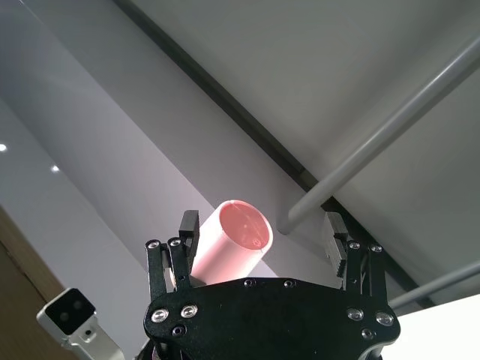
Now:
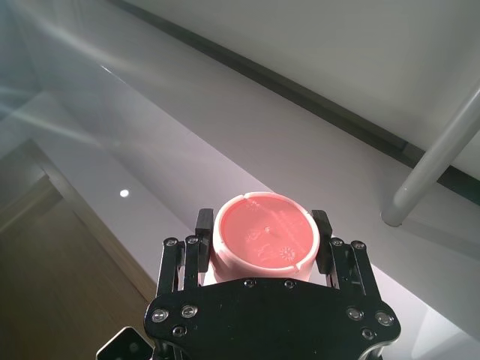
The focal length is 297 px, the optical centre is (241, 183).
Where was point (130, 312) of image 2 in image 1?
[2, 284]
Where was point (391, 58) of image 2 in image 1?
[310, 102]
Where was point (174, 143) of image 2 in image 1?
[100, 117]
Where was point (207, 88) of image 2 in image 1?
[146, 73]
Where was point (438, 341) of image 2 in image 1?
hidden
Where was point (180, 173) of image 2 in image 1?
[98, 148]
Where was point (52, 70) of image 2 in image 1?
out of view
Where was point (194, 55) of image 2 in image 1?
[137, 33]
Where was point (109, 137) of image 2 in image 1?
[10, 84]
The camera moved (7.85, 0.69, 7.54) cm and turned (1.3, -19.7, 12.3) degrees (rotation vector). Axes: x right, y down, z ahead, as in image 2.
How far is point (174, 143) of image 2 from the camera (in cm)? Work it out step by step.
Same point in image 1: (100, 117)
Lens distortion: small
With the camera's turn undone = (100, 117) rotated by (-1.3, 19.7, -12.3) degrees = (202, 148)
Parallax in x = 202 - 174 = 28 px
Pixels from centre = 202 - 241 = -39 px
Depth = (focal length × move right - pixels from centre × move ahead) / parallax = (297 × 7.85 - (-39) × 7.54) / 28 = (2331.45 - (-294.06)) / 28 = 2625.51 / 28 = 93.8 cm
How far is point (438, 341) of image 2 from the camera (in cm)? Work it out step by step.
Same point in image 1: hidden, so can't triangulate
Depth ≈ 58.0 cm
